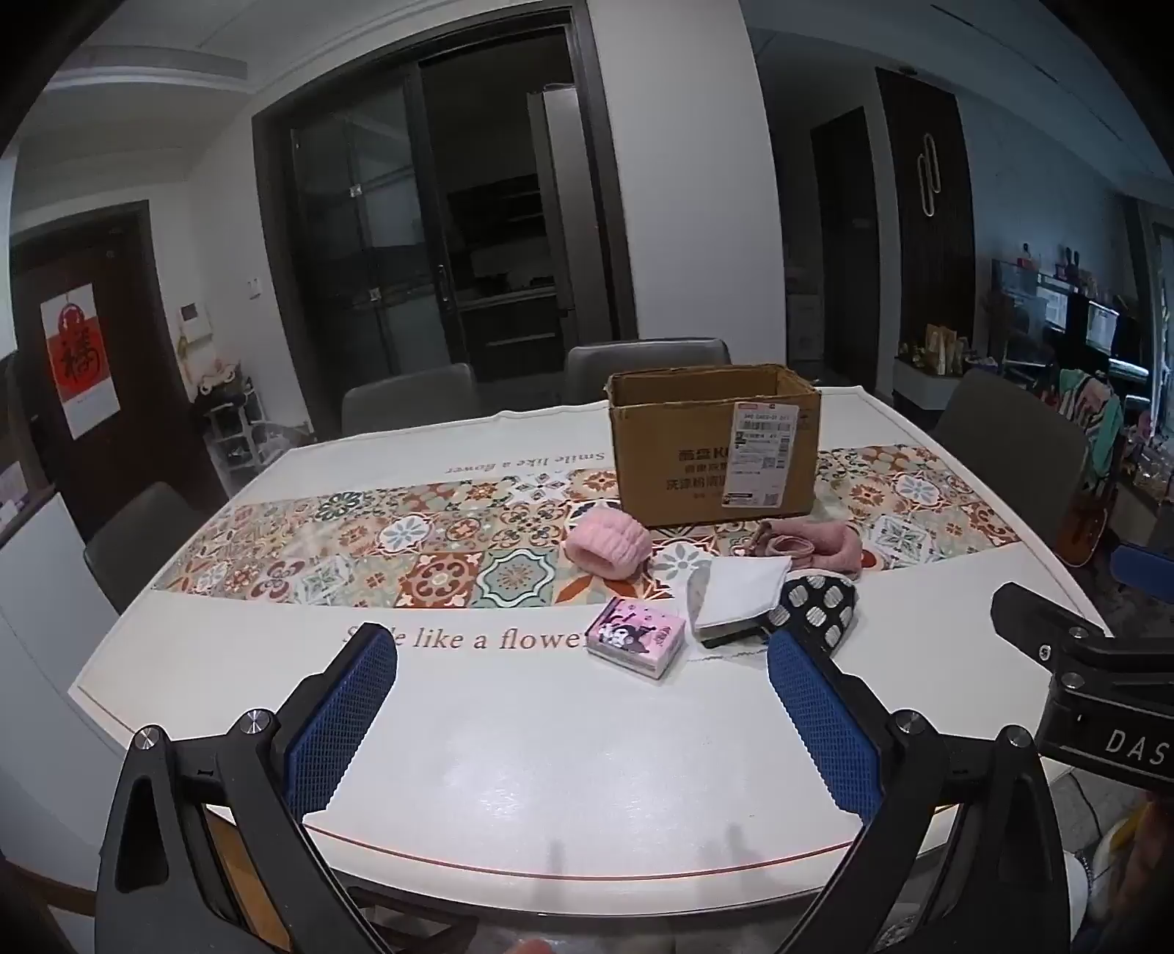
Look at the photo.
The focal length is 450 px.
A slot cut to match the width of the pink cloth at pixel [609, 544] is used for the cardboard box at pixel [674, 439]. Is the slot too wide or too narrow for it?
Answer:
too narrow
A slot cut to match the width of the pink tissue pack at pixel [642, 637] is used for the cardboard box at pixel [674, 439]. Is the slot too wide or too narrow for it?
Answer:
too narrow
